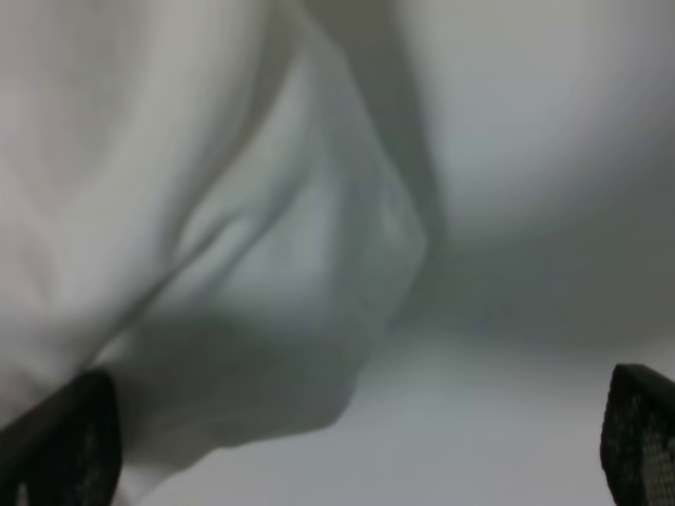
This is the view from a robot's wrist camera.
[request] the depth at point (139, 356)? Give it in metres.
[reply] About 0.119 m.
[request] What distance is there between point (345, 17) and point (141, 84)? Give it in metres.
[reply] I get 0.039 m.
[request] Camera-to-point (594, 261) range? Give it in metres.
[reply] About 0.151 m from the camera.
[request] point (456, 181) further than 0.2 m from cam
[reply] No
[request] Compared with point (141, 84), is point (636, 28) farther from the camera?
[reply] Yes
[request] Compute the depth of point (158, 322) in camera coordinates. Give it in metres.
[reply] I'd say 0.117 m.
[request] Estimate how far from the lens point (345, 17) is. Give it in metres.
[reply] Its depth is about 0.117 m.
